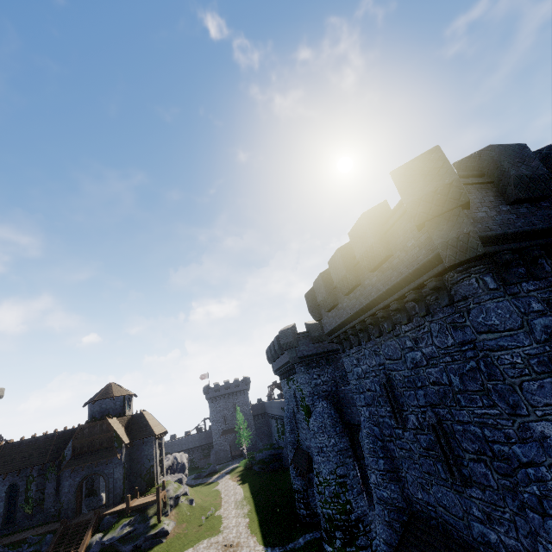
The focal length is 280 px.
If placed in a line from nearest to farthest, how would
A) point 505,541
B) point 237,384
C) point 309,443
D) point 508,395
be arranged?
1. point 508,395
2. point 505,541
3. point 309,443
4. point 237,384

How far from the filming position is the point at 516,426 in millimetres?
6574

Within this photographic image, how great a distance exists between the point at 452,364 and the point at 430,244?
11.9ft

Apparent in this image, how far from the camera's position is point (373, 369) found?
41.0 feet

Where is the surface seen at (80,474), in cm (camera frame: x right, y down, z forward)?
(-2233, 2272, 3155)

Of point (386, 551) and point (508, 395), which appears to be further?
point (386, 551)

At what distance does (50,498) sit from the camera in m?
32.3

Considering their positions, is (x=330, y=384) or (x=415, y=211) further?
(x=330, y=384)

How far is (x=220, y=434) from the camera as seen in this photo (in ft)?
215

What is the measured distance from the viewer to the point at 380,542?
39.8ft

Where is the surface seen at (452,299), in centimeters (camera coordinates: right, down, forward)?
(498, 67, 779)

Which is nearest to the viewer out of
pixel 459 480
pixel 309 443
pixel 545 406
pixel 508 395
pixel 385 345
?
pixel 545 406

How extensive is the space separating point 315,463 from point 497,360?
800 inches

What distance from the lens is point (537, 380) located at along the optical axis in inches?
245

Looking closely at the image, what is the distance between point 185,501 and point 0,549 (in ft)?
56.1

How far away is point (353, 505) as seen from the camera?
20.1m

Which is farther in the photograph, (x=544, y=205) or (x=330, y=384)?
(x=330, y=384)

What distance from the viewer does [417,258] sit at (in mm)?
8273

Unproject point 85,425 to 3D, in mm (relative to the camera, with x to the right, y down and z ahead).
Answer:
(-23062, 18146, 33469)

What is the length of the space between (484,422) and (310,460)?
20731 millimetres

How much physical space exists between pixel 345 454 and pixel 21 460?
39.1m

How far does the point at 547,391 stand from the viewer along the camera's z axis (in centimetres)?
613

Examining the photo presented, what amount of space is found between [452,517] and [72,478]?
129 feet
